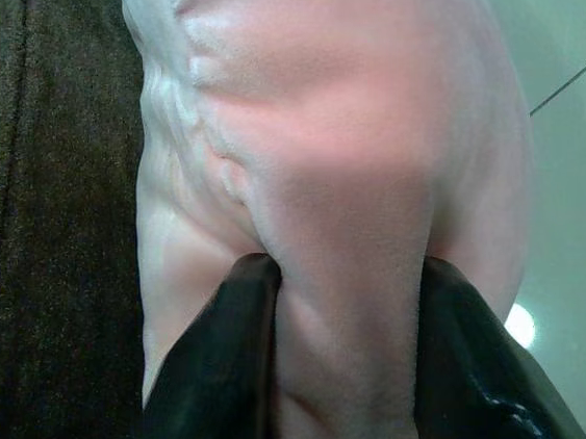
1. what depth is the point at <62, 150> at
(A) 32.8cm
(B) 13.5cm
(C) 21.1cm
B
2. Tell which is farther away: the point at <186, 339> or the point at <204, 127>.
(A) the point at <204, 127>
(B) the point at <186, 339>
A
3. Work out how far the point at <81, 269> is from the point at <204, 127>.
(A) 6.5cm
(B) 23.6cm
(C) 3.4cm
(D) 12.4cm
A
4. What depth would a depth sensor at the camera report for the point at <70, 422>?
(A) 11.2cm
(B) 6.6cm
A
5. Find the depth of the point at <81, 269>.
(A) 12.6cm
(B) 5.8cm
A
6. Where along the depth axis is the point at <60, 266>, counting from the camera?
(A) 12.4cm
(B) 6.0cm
A
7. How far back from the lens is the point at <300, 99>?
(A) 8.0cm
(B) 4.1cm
A
